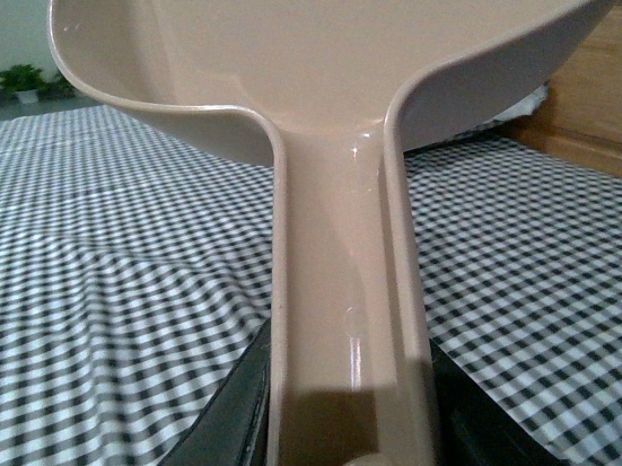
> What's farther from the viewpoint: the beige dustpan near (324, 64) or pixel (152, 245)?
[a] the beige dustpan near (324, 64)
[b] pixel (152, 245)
b
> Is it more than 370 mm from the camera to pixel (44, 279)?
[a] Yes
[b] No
a
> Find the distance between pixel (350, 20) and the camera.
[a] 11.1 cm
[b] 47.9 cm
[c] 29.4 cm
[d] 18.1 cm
d
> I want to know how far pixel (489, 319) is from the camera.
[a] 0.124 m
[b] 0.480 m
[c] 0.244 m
b
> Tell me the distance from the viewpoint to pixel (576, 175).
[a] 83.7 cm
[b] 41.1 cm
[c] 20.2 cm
a
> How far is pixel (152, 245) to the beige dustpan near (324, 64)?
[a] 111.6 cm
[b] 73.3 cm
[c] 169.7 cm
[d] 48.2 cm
d
